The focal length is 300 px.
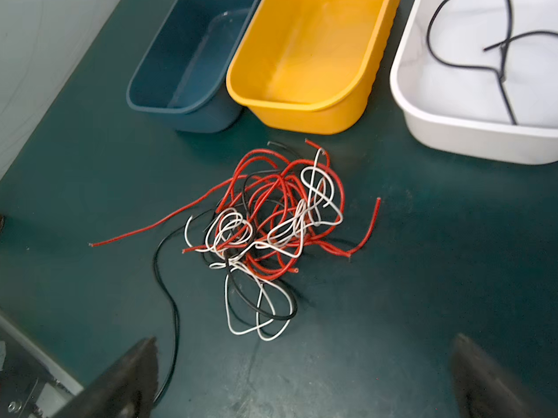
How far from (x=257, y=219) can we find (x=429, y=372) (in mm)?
201

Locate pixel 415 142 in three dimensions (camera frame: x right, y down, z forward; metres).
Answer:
(0.138, -0.063, 0.282)

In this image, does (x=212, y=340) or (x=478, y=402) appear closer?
(x=478, y=402)

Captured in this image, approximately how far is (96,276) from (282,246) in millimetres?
270

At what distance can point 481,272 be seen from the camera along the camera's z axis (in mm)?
225

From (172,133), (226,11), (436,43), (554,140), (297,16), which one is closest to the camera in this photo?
(554,140)

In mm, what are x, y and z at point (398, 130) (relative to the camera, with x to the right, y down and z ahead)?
(125, -77, 294)

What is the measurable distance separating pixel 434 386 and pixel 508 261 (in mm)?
105

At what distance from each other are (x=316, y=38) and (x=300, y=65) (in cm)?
4.5

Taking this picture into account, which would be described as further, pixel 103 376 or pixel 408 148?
pixel 408 148

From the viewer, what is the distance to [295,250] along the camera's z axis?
28.1 cm

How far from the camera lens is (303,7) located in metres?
0.41

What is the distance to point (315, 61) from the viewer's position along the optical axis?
372 mm

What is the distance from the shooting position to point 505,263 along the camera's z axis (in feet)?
0.72

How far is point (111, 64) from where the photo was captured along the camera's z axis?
608mm

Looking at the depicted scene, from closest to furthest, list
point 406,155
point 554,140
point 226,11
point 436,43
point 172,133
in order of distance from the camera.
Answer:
1. point 554,140
2. point 406,155
3. point 436,43
4. point 172,133
5. point 226,11

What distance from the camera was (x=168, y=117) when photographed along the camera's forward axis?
373 mm

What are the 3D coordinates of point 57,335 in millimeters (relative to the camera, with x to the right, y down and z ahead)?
(-269, 143, 402)

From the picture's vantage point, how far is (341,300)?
26.5 centimetres

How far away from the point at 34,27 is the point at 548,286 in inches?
35.41

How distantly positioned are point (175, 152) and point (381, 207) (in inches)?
11.71

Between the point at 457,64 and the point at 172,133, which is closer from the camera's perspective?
the point at 457,64

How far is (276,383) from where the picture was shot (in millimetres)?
267
